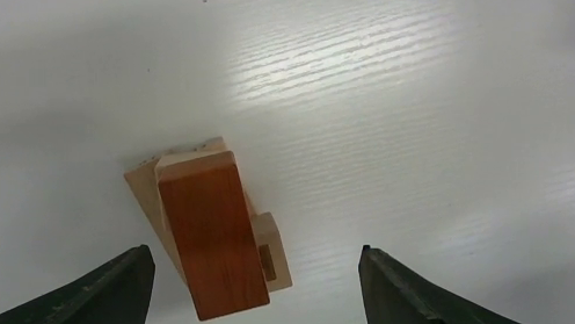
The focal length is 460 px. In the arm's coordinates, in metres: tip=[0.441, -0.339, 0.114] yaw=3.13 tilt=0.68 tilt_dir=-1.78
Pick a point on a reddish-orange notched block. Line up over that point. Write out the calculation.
Reddish-orange notched block: pixel (202, 192)
Going straight down, the gripper lands at: (245, 231)
Gap right in the image ≈ -0.016 m
Gap up in the image ≈ 0.016 m
Image right, in the arm's axes = (cos(yaw), sin(yaw)) = (cos(3.13), sin(3.13)) = (-1.000, 0.012)
Image up, in the arm's axes = (-sin(yaw), cos(yaw)) = (-0.012, -1.000)
Move = gap right · image right + gap up · image up = -0.016 · (-1.000, 0.012) + 0.016 · (-0.012, -1.000) = (0.016, -0.016) m
Goal = tip + move = (0.441, -0.339) + (0.016, -0.016) = (0.457, -0.355) m
Length of the move = √(0.016² + (-0.016)²) = 0.023 m
Already lined up (within 0.02 m)? 0.023 ≥ 0.02, so no
